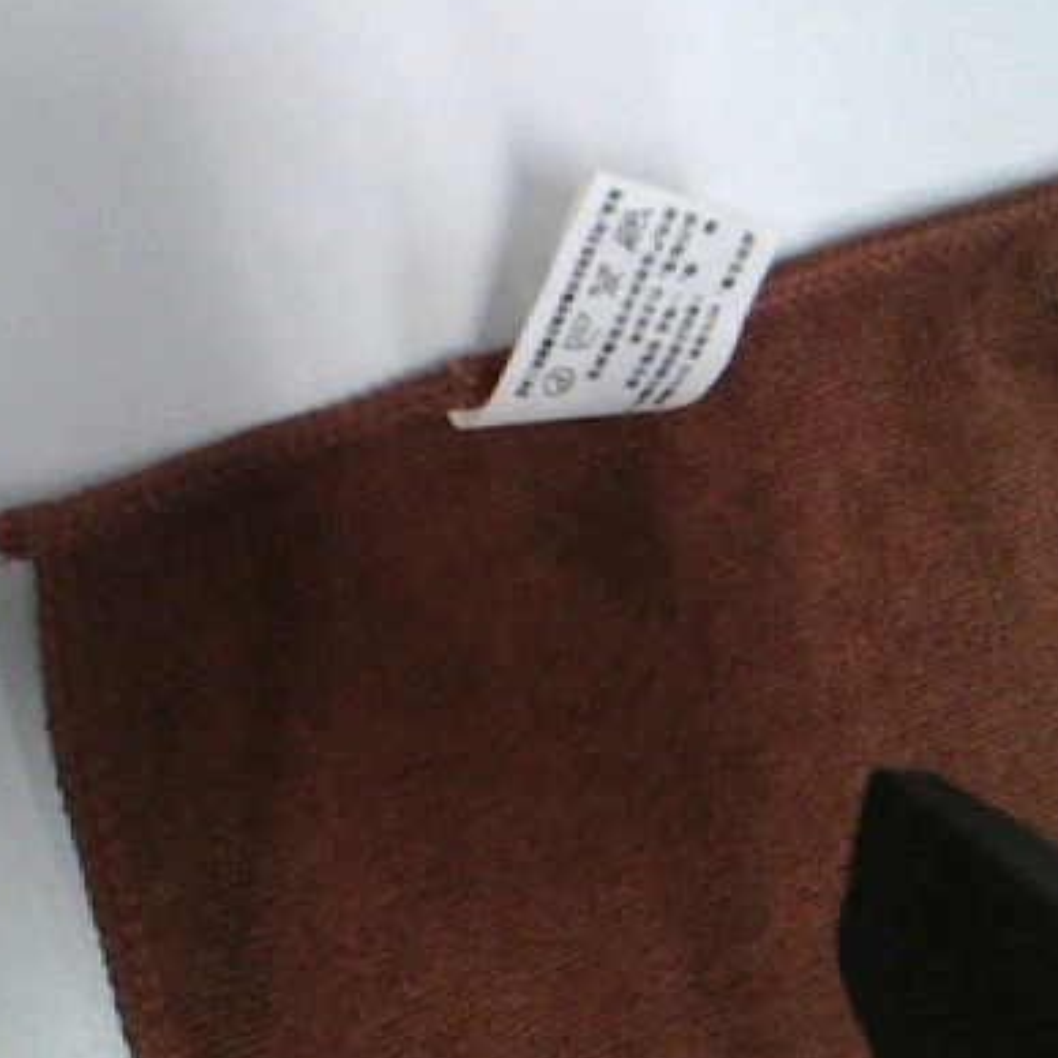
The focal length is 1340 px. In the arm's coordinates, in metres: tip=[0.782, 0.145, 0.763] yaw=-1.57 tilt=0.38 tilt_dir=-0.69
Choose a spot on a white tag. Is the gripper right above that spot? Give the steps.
White tag: pixel (653, 279)
Going straight down, the gripper lands at: (264, 764)
Gap right in the image ≈ 0.041 m
Gap up in the image ≈ 0.057 m
Image right, in the arm's axes = (cos(yaw), sin(yaw)) = (cos(-1.57), sin(-1.57)) = (0.001, -1.000)
Image up, in the arm's axes = (-sin(yaw), cos(yaw)) = (1.000, 0.001)
Move = gap right × image right + gap up × image up = 0.041 × (0.001, -1.000) + 0.057 × (1.000, 0.001) = (0.057, -0.041) m
New position = tip + move = (0.782, 0.145) + (0.057, -0.041) = (0.839, 0.104) m
Length of the move = √(0.057² + (-0.041)²) = 0.070 m
Lined up (within 0.02 m)? 0.070 ≥ 0.02, so no
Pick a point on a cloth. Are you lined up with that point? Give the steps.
Cloth: pixel (464, 743)
Going straight down, the gripper lands at: (264, 764)
Gap right in the image ≈ 0.025 m
Gap up in the image ≈ 0.001 m
Image right, in the arm's axes = (cos(yaw), sin(yaw)) = (cos(-1.57), sin(-1.57)) = (0.001, -1.000)
Image up, in the arm's axes = (-sin(yaw), cos(yaw)) = (1.000, 0.001)
Move = gap right × image right + gap up × image up = 0.025 × (0.001, -1.000) + 0.001 × (1.000, 0.001) = (0.001, -0.025) m
New position = tip + move = (0.782, 0.145) + (0.001, -0.025) = (0.783, 0.120) m
Length of the move = √(0.001² + (-0.025)²) = 0.025 m
Lined up (within 0.02 m)? 0.025 ≥ 0.02, so no
